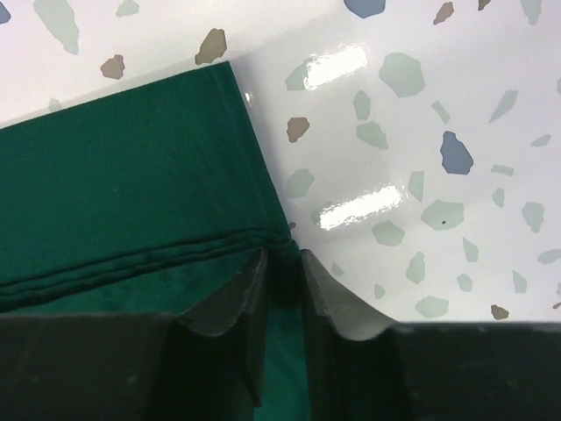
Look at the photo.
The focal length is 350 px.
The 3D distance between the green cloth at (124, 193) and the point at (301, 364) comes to 0.12 m.
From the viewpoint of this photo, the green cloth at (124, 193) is 0.14 m away.
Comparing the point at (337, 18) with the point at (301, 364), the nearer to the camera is the point at (337, 18).
